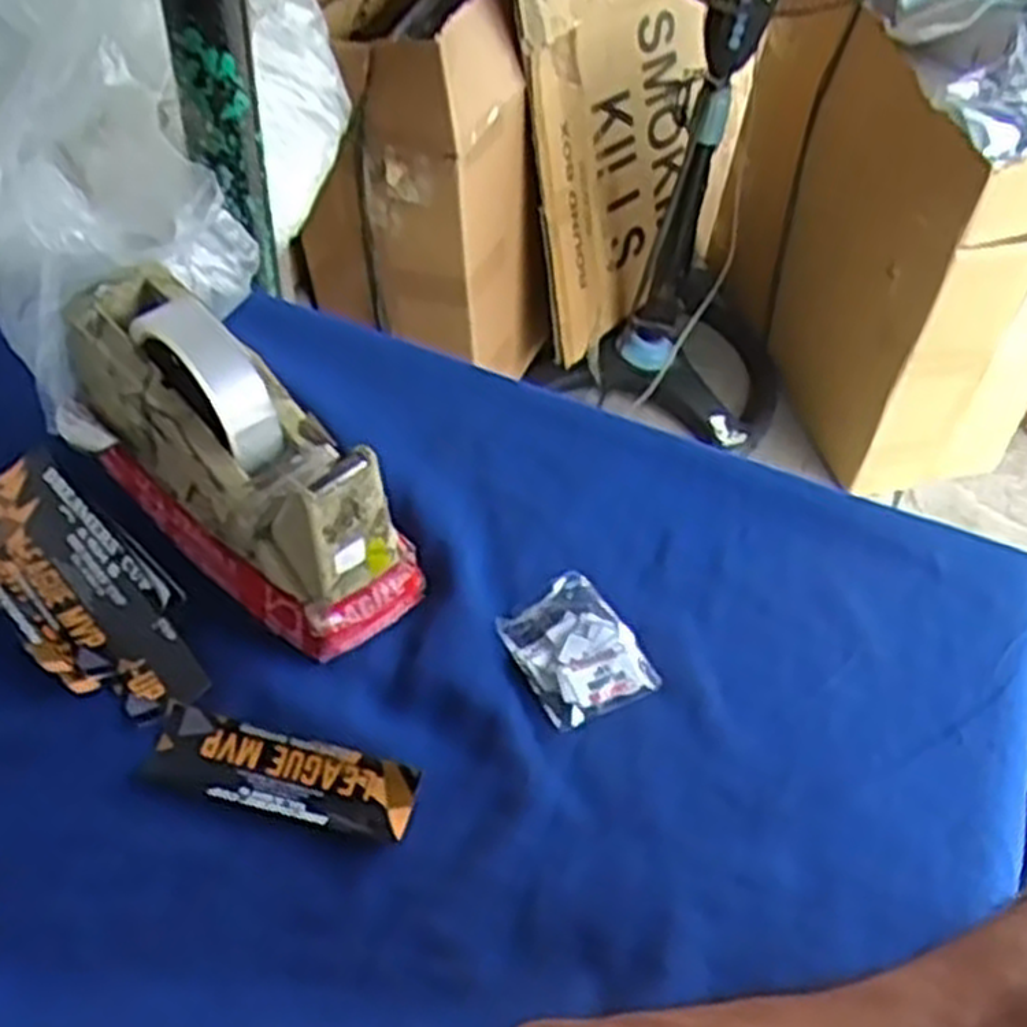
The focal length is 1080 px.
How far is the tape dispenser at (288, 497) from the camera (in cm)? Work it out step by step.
Edges: (71, 301), (385, 575)
True size ≈ 21.2 cm
Apparent size = √((385 - 71)² + (575 - 301)²) = 417 px
Distance from the camera = focal length × true size / apparent size = 1080 × 21.2 / 417 = 54.9 cm
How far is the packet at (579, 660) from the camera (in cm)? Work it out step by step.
Edges: (558, 577), (634, 699)
True size ≈ 7.3 cm
Apparent size = √((634 - 558)² + (699 - 577)²) = 144 px
Distance from the camera = focal length × true size / apparent size = 1080 × 7.3 / 144 = 54.8 cm
